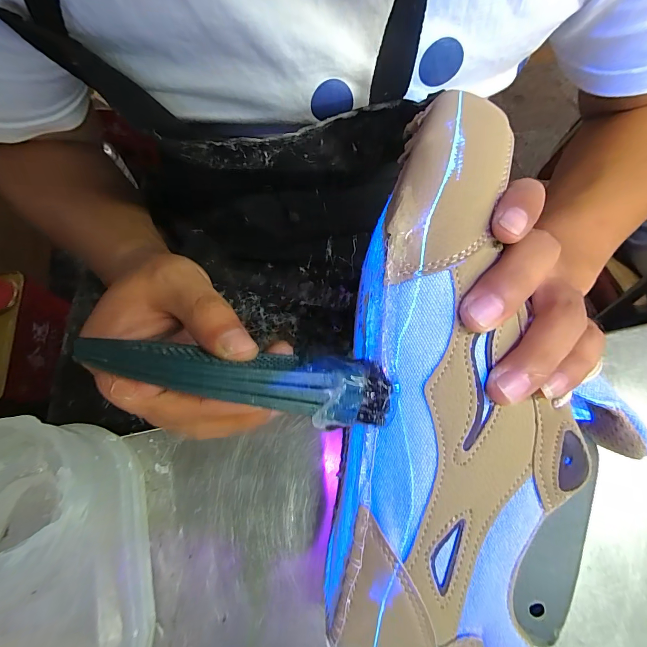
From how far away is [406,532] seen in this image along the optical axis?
143 millimetres

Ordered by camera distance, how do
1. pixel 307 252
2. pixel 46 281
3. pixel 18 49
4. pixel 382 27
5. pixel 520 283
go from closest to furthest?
pixel 520 283, pixel 382 27, pixel 18 49, pixel 307 252, pixel 46 281

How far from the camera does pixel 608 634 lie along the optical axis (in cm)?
19.9

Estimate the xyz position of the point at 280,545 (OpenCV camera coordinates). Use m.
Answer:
(-0.028, 0.143, 0.214)

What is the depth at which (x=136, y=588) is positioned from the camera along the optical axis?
189mm

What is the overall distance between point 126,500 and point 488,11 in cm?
34.2

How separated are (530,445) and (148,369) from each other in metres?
0.17

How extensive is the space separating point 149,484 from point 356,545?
154mm

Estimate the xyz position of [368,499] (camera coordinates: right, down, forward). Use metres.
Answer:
(0.021, 0.081, 0.152)

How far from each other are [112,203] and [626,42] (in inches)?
14.42

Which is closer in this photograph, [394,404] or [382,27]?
[394,404]

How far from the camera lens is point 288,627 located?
0.648ft

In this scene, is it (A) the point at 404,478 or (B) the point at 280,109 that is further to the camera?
(B) the point at 280,109

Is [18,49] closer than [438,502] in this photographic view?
No

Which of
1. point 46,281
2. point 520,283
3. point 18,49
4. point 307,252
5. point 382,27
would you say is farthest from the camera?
point 46,281

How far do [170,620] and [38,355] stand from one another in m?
0.54

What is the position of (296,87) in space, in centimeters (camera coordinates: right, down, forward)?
(-1.6, -13.5, 19.0)

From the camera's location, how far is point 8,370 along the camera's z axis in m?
0.49

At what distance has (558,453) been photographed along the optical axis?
149 millimetres

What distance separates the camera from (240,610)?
20.1 centimetres

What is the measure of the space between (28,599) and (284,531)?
129 millimetres

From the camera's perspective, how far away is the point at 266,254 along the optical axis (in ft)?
1.09

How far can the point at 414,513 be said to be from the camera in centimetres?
14.3
